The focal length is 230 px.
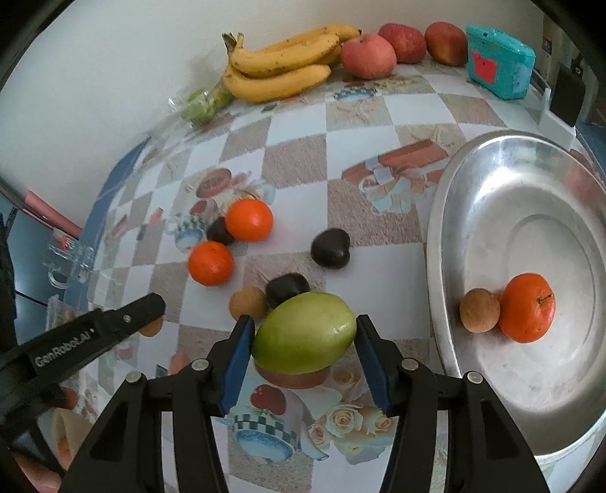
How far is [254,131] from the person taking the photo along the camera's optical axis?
245 millimetres

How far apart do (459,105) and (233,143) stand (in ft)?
0.883

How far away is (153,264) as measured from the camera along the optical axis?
9.00 inches

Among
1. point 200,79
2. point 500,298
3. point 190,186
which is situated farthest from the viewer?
point 200,79

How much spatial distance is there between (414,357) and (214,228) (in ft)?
0.565

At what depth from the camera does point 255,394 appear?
0.137 meters

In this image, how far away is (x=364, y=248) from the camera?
15.1 centimetres

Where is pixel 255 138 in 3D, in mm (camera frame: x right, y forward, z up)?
(-54, 238, 140)

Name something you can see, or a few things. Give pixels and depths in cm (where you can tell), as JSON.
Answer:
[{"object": "steel tray", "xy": [474, 178], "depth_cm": 11.9}, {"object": "small brown fruit", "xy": [248, 302], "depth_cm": 14.5}, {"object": "teal box", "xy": [498, 66]}, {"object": "large green fruit", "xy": [305, 336], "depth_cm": 9.4}]

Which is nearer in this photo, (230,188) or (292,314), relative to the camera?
(292,314)

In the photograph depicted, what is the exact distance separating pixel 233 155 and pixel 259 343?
0.220 m

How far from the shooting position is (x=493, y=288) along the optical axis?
109 mm

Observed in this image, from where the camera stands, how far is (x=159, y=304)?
14.2 centimetres

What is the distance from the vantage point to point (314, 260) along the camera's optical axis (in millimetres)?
151

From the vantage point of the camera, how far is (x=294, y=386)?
0.434 ft

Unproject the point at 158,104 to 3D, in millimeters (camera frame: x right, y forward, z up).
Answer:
(-336, 374, 367)

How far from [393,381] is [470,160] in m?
0.141

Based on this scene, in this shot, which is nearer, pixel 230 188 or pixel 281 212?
pixel 281 212
